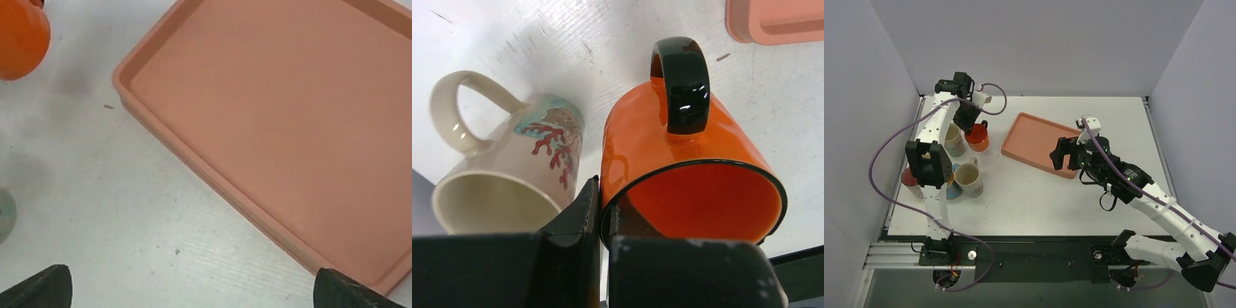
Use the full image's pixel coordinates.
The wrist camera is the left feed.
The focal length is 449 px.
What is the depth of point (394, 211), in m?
0.374
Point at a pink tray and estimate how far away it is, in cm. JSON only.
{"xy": [340, 109], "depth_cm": 41.0}
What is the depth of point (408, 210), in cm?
37.1
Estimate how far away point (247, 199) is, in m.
0.405
